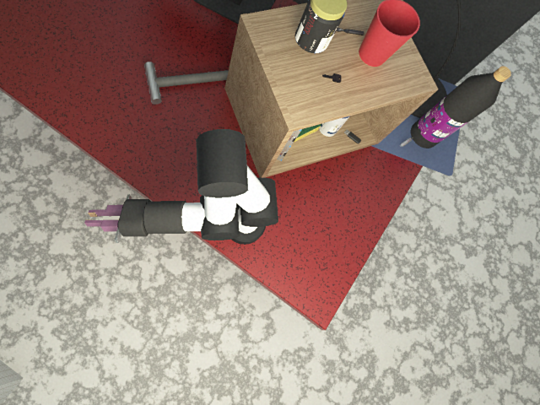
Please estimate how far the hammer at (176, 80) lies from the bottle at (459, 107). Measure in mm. ~713 millimeters
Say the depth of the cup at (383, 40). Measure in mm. ~811 millimeters
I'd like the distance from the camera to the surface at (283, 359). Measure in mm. ~1596 millimeters
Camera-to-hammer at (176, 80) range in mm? ~1072 millimeters
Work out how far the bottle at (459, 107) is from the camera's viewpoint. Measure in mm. ~1025 millimeters
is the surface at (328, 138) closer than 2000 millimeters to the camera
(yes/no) yes
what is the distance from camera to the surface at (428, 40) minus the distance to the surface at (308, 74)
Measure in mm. ~650 millimeters
